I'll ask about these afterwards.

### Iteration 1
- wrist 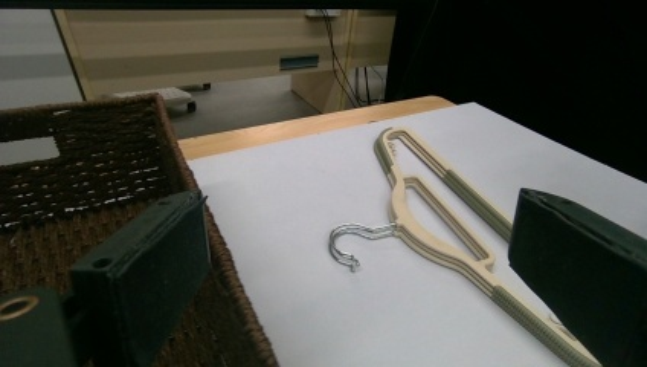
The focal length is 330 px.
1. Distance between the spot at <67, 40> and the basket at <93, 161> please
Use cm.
111
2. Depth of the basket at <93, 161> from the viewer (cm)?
32
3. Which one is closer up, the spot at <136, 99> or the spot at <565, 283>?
spot at <565, 283>
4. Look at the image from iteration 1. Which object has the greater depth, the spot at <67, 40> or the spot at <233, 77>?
spot at <233, 77>
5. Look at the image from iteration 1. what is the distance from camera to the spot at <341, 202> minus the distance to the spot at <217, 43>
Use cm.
-97

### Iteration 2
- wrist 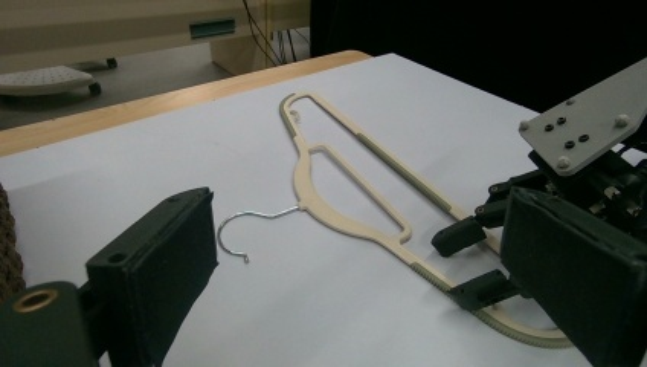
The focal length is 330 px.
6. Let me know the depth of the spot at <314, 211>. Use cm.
30
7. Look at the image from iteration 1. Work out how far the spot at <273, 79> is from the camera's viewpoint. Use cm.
236
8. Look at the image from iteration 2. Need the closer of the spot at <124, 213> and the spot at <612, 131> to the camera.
spot at <612, 131>
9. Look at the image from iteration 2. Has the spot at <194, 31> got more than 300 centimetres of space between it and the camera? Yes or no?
no
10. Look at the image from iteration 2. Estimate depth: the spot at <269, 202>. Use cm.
31
